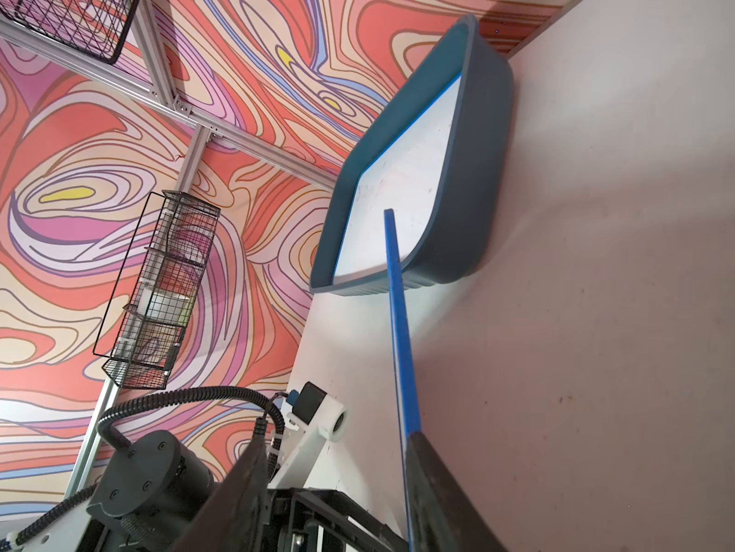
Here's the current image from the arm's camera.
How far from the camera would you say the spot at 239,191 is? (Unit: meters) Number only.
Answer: 0.751
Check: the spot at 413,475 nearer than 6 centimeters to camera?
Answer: No.
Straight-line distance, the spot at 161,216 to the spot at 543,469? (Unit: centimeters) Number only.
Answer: 78.0
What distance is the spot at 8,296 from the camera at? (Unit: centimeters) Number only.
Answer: 55.5
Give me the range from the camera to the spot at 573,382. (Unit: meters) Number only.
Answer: 0.188
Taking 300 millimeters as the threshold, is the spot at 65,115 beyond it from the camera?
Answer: Yes.
